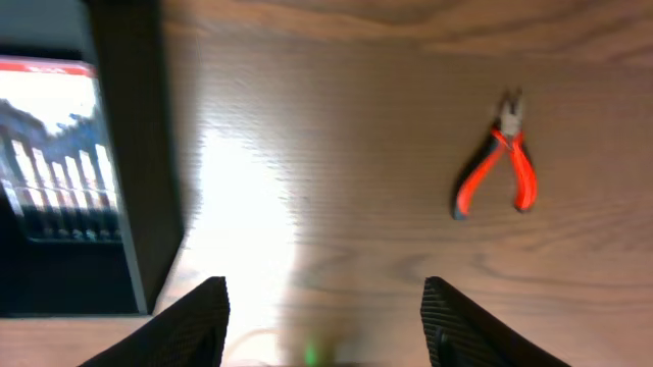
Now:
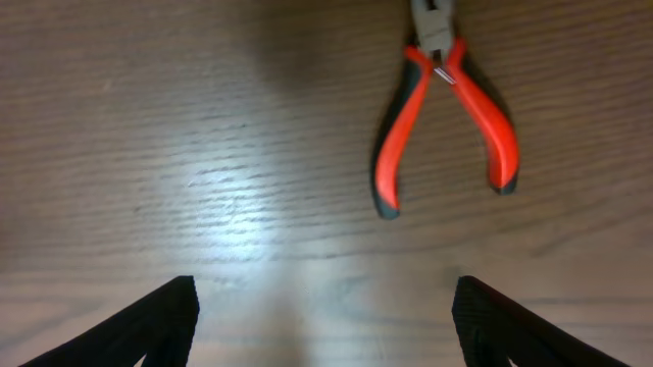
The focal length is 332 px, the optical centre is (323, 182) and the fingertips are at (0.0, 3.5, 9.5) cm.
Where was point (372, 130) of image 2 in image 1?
[460, 169]
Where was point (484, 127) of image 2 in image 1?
[521, 177]
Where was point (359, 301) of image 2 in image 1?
[421, 269]
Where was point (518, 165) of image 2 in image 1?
[535, 198]
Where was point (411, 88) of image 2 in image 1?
[490, 151]
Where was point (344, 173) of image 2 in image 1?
[436, 191]
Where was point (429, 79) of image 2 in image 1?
[502, 148]
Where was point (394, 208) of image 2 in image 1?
[464, 214]
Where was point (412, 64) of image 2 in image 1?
[493, 138]
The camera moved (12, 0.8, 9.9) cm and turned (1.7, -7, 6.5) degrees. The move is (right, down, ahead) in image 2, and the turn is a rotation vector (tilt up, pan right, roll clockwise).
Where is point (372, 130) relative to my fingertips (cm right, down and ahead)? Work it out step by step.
In image 1: (460, 169)
Lens distortion: small
Corrected for the turn = (460, 169) rotated by (-1.7, 7, -6.5) degrees = (508, 160)
Disparity in x = 508 - 372 = 136 px
Pixels from centre = 508 - 323 = 185 px
Depth = (focal length · move right - pixels from centre · move ahead) / disparity = (332 · 12 - 185 · 9.9) / 136 = (3984 - 1831.5) / 136 = 2152.5 / 136 = 15.8 cm
Right of the camera = (x - centre x) · depth / focal length = (372 - 323) · 15.8 / 332 = 2.3 cm
Down from the camera = (y - centre y) · depth / focal length = (130 - 182) · 15.8 / 332 = -2.5 cm
Offset = (right, down, depth) - fingertips = (2.3, -2.5, 15.8) - (0.0, 3.5, 9.5) = (2.3, -6.0, 6.3) cm
Between the fingers? no
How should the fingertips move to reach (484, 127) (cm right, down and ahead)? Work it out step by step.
In image 1: (521, 177)
Lens distortion: small
Corrected for the turn = (521, 177) rotated by (-1.7, 7, -6.5) degrees = (579, 160)
Disparity in x = 579 - 484 = 95 px
Pixels from centre = 579 - 323 = 256 px
Depth = (focal length · move right - pixels from centre · move ahead) / disparity = (332 · 12 - 256 · 9.9) / 95 = (3984 - 2534.4) / 95 = 1449.6 / 95 = 15.3 cm
Right of the camera = (x - centre x) · depth / focal length = (484 - 323) · 15.3 / 332 = 7.4 cm
Down from the camera = (y - centre y) · depth / focal length = (127 - 182) · 15.3 / 332 = -2.5 cm
Offset = (right, down, depth) - fingertips = (7.4, -2.5, 15.3) - (0.0, 3.5, 9.5) = (7.4, -6.0, 5.8) cm
Between the fingers? no
